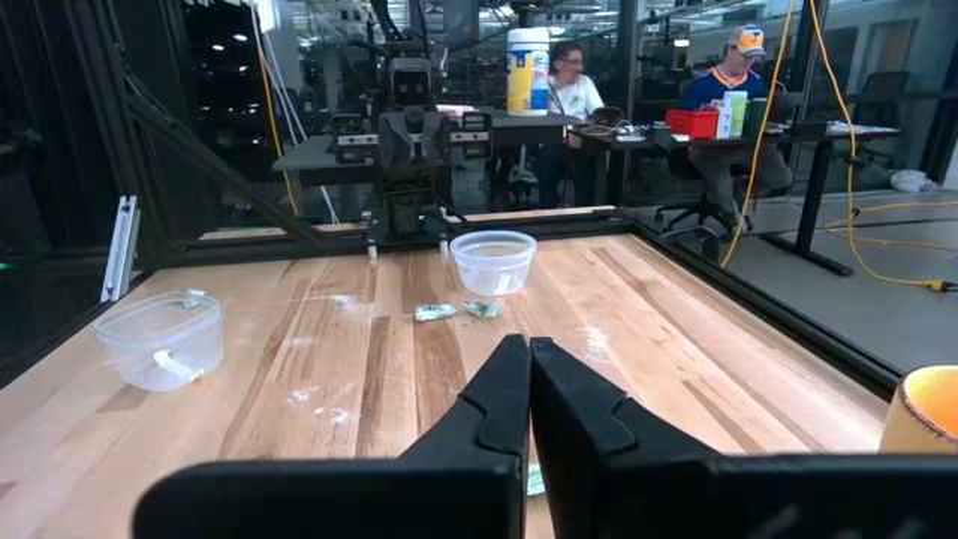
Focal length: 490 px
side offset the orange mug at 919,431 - right 6.9in
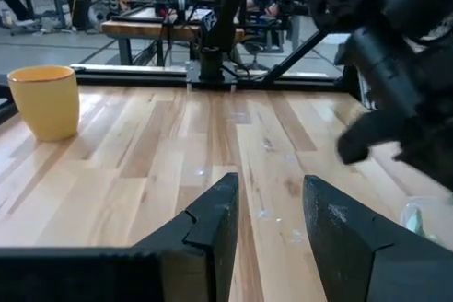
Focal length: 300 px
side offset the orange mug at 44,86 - left 11.9in
